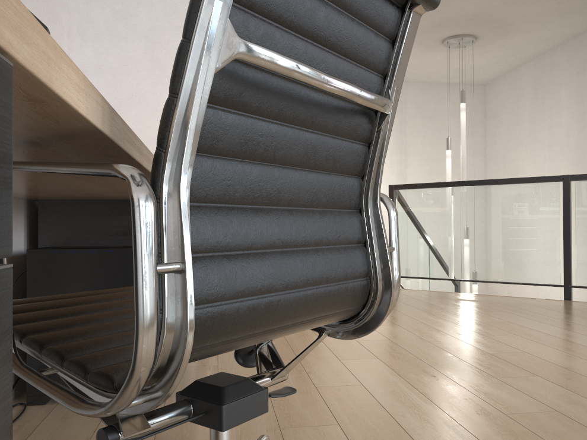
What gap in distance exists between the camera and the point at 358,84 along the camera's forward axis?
32.6 inches

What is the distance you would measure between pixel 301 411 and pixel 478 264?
11.0 ft

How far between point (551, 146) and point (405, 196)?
2.46 metres

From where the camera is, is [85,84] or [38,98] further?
[85,84]

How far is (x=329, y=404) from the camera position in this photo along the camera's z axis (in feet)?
5.82

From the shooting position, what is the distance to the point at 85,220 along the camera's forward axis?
6.63 feet

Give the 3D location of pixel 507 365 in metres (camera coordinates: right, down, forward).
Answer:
(0.92, 0.62, 2.25)

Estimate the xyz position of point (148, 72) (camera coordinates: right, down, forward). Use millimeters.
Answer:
(-739, -751, 2675)

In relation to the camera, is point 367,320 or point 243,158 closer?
point 243,158

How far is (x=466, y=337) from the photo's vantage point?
282 cm

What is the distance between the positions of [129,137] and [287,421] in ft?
3.74

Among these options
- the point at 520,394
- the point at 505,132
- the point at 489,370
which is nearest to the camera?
the point at 520,394

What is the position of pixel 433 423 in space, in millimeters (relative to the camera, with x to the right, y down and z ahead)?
(424, 617, 1593)

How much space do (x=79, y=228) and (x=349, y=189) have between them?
1455mm

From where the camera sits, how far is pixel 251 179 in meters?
0.69

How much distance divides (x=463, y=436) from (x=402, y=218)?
3.67m

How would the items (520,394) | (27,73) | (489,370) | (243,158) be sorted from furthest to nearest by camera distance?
(489,370) > (520,394) > (243,158) > (27,73)

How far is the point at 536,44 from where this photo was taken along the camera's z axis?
6.12 m

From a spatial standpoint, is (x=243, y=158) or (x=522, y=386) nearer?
(x=243, y=158)

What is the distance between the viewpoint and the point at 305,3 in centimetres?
68

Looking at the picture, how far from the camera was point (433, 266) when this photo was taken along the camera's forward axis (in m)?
4.88

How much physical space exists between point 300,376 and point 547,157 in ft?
17.8

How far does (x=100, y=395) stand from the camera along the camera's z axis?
0.62 metres
